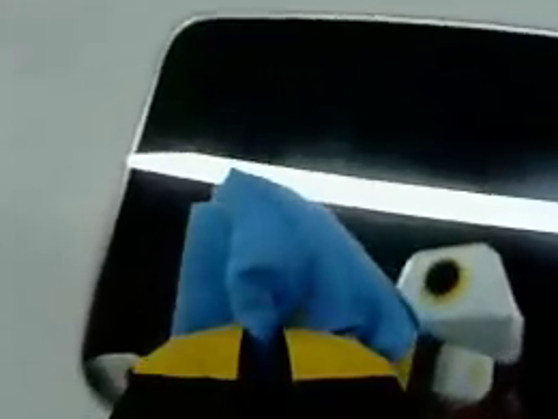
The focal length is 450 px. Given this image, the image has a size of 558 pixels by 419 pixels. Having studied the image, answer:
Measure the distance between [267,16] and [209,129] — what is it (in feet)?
0.16

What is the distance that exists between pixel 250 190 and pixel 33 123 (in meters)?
0.14

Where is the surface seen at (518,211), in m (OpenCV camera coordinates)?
(0.071, 0.003, 0.122)

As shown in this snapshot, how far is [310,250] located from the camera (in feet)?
0.40

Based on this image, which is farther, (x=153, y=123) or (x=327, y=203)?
(x=153, y=123)

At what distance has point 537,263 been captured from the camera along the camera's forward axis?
0.385 feet

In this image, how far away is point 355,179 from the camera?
14.1cm

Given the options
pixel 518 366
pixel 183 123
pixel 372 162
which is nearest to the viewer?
pixel 518 366

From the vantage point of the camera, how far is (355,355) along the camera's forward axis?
0.333 ft

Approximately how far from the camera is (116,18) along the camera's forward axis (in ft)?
0.65

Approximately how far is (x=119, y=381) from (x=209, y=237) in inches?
3.07

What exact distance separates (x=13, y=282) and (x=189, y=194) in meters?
0.11

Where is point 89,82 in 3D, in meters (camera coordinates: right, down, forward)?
(-0.090, -0.058, 0.195)

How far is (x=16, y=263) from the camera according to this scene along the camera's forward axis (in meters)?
0.19

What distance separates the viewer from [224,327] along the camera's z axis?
0.11 metres

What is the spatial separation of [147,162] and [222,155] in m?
0.03

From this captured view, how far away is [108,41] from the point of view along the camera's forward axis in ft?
0.64

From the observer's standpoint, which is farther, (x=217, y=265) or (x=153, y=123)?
(x=153, y=123)

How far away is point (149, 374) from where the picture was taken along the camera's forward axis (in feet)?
0.30

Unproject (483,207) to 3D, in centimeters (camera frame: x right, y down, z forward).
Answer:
(6.1, 0.1, 12.6)

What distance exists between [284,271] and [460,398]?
0.214 feet

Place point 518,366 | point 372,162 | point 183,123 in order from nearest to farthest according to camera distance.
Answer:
point 518,366 → point 372,162 → point 183,123

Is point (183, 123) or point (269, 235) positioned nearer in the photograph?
point (269, 235)
